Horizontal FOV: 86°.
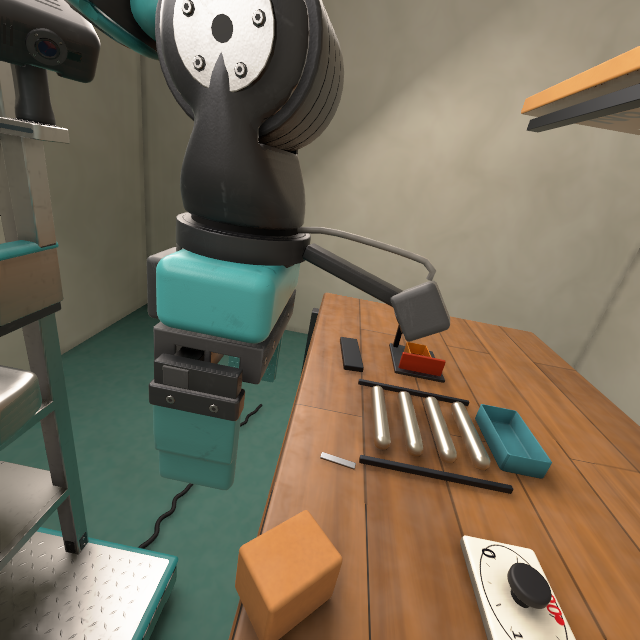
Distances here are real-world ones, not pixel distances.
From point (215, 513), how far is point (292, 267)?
1330 mm

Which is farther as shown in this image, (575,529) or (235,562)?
(235,562)

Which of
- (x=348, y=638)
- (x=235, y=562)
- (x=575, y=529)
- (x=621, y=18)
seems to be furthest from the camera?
(x=621, y=18)

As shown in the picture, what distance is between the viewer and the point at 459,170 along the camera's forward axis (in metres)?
2.18

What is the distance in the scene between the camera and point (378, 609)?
387 mm

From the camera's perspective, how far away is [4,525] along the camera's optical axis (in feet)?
2.39

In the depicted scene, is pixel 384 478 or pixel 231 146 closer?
pixel 231 146

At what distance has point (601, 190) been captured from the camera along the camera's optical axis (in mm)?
2148

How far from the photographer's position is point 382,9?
191.3cm

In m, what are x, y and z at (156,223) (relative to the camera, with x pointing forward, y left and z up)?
(2.499, 1.191, 0.703)

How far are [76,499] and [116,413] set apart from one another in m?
0.81

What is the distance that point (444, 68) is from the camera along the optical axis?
1988mm

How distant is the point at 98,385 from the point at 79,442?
40.4 centimetres

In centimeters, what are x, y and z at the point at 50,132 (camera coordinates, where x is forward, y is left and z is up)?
(48.1, 37.8, 26.3)

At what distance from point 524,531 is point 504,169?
2239mm

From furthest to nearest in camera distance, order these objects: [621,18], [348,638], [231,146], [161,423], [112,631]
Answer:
[621,18], [112,631], [348,638], [161,423], [231,146]

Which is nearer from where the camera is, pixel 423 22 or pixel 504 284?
pixel 423 22

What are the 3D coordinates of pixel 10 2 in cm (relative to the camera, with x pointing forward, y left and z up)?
(37.1, 33.4, 34.3)

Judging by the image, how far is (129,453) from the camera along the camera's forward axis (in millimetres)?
1417

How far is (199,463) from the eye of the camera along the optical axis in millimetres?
172

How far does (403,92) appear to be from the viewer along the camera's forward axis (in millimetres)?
2051

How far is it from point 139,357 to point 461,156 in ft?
7.64

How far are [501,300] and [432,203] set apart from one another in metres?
0.87
